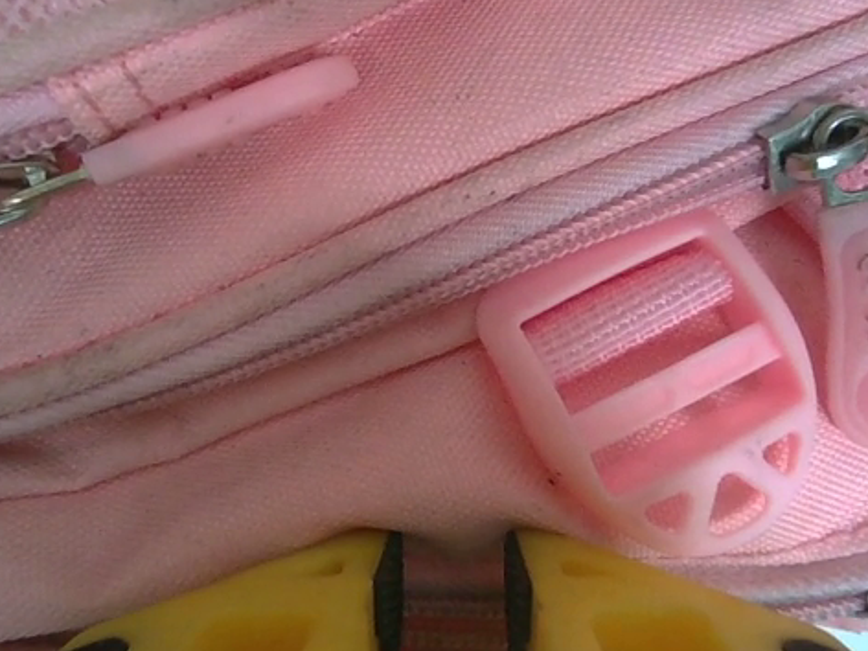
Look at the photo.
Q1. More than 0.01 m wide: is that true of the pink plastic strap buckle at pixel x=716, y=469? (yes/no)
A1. yes

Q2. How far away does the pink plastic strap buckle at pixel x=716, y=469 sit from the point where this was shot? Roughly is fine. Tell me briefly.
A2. 0.08 m, roughly.

